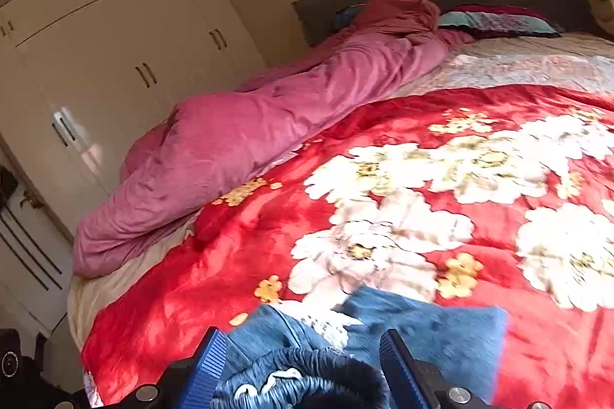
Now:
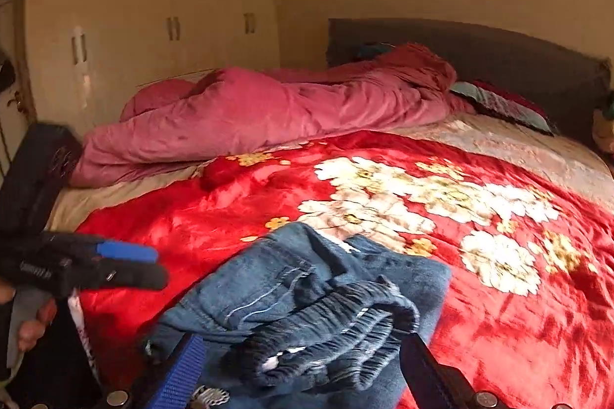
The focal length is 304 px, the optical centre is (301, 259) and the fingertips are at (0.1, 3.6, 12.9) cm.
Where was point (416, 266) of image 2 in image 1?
[447, 329]
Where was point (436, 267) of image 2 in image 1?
[480, 320]
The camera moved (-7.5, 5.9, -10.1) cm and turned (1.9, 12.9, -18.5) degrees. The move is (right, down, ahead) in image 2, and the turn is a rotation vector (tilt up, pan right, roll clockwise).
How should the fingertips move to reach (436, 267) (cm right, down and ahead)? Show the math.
In image 1: (480, 320)
Lens distortion: too large to triangulate
Depth ≈ 25.7 cm
Right of the camera ≈ 12.3 cm
Down from the camera ≈ 0.7 cm
From the fingertips = (right, down, depth) - fingertips = (12.3, 0.7, 25.7) - (0.1, 3.6, 12.9) = (12.2, -2.9, 12.8) cm
Between the fingers? no
